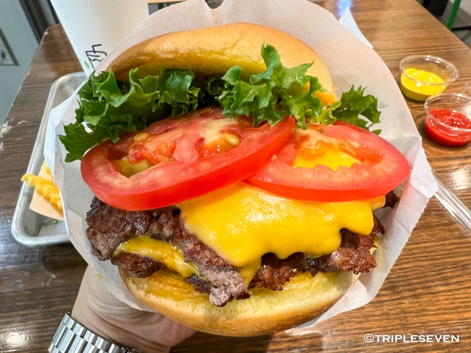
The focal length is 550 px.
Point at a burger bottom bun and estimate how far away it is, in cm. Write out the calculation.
Pixel: (245, 310)
Edge pixels: (141, 301), (350, 286)
Size in pixels = sqrt((350 - 141)^2 + (301 - 286)^2) = 210 px
Real size ≈ 8.2 cm
Depth = focal length * real size / size in pixels = 550 * 8.2 / 210 = 21.5 cm
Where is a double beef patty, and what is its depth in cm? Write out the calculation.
Pixel: (208, 261)
Edge pixels: (89, 238), (373, 266)
Size in pixels = sqrt((373 - 89)^2 + (266 - 238)^2) = 285 px
Real size ≈ 11.0 cm
Depth = focal length * real size / size in pixels = 550 * 11.0 / 285 = 21.2 cm
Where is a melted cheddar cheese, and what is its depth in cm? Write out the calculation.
Pixel: (272, 224)
Edge pixels: (184, 222), (373, 224)
Size in pixels = sqrt((373 - 184)^2 + (224 - 222)^2) = 189 px
Real size ≈ 6.9 cm
Depth = focal length * real size / size in pixels = 550 * 6.9 / 189 = 20.1 cm
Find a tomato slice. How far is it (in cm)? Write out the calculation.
Pixel: (181, 159)
Edge pixels: (84, 180), (293, 131)
Size in pixels = sqrt((293 - 84)^2 + (180 - 131)^2) = 215 px
Real size ≈ 8.0 cm
Depth = focal length * real size / size in pixels = 550 * 8.0 / 215 = 20.5 cm
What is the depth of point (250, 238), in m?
0.195
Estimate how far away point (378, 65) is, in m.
0.244
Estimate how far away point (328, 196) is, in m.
0.199
